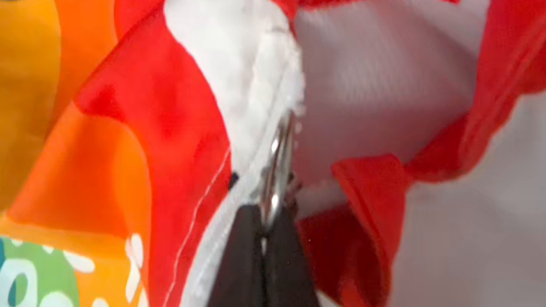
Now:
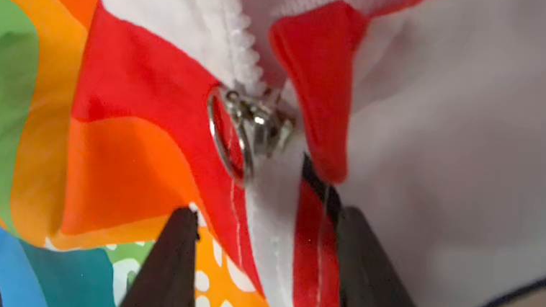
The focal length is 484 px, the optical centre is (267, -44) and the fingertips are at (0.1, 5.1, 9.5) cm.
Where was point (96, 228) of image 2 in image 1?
[38, 224]
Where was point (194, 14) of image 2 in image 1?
[246, 72]
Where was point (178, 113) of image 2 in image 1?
[173, 148]
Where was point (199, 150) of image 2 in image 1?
[171, 190]
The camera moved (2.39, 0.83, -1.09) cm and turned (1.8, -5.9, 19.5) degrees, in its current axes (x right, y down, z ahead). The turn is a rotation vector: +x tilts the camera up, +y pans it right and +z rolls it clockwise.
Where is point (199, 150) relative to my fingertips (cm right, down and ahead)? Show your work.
In image 1: (171, 190)
Lens distortion: small
Corrected for the turn = (171, 190) rotated by (-1.8, 5.9, -19.5) degrees = (306, 218)
Disparity in x = 306 - 199 = 107 px
Pixels from centre = 306 - 267 = 39 px
Depth = (focal length * move right - pixels from centre * move ahead) / disparity = (484 * 2.39 - 39 * (-1.09)) / 107 = (1156.76 - (-42.51)) / 107 = 1199.27 / 107 = 11.2 cm
Right of the camera ≈ -1.6 cm
Down from the camera ≈ 4.2 cm
Offset = (right, down, depth) - fingertips = (-1.6, 4.2, 11.2) - (0.1, 5.1, 9.5) = (-1.7, -0.9, 1.7) cm
Between the fingers? no
